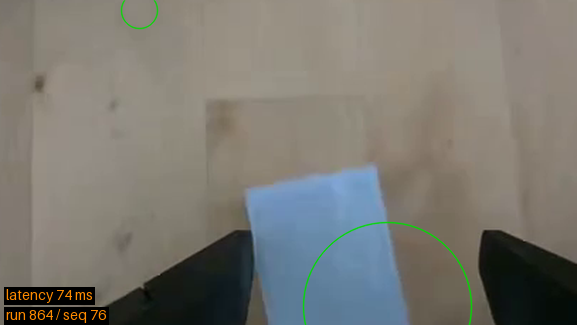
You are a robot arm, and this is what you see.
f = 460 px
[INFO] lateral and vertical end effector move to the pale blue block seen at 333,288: 0.7 centimetres left; 1.1 centimetres down
